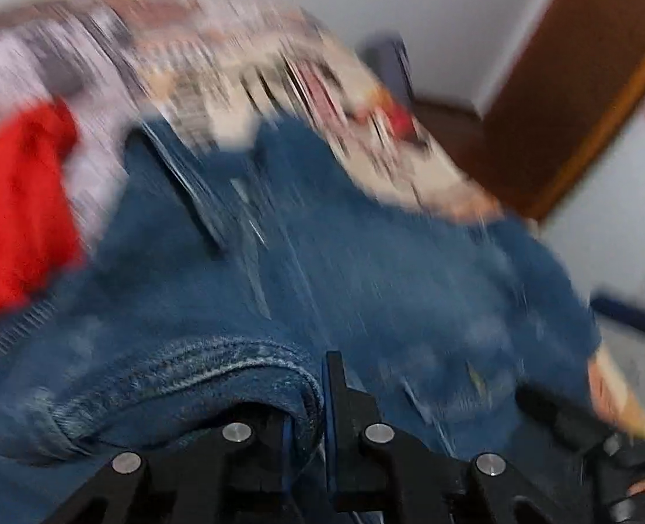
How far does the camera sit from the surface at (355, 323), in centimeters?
About 24.2 centimetres.
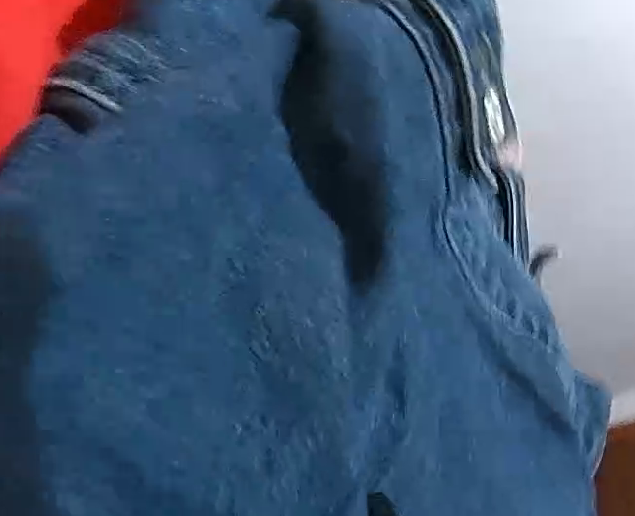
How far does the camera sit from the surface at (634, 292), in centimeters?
About 176.8 centimetres.
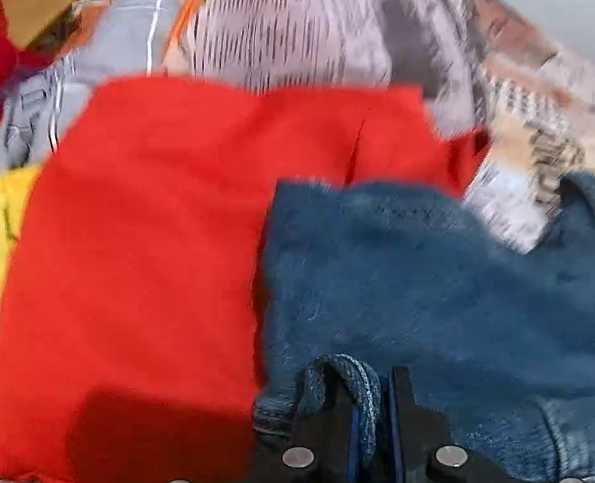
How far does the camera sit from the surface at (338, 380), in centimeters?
About 10.4 centimetres.
